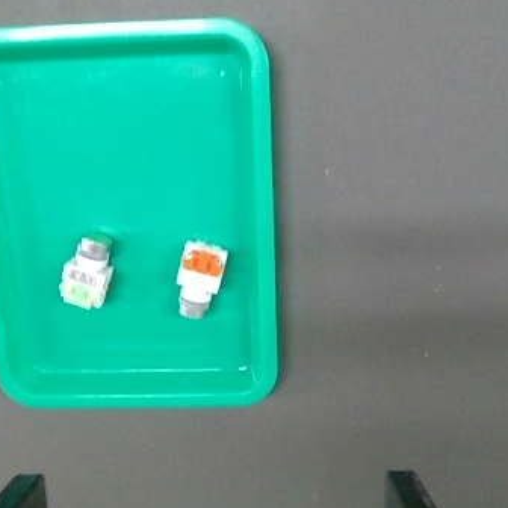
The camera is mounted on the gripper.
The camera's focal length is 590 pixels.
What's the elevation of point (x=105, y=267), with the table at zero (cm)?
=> Approximately 1.7 cm
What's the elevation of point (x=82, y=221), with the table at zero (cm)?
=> Approximately 0.0 cm
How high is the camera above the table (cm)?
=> Approximately 50.8 cm
